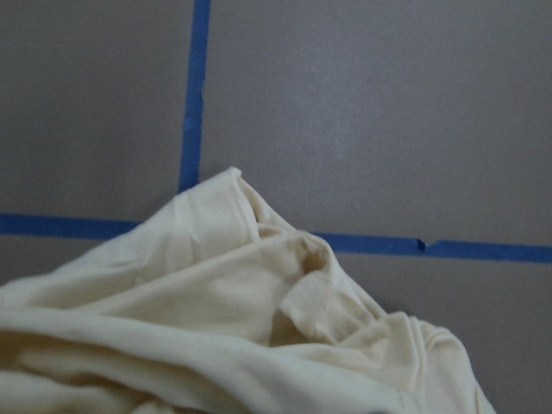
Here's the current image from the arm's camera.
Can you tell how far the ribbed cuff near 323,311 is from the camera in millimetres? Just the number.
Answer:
188
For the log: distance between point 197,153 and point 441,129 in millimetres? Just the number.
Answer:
149
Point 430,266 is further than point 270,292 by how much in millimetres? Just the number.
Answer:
29
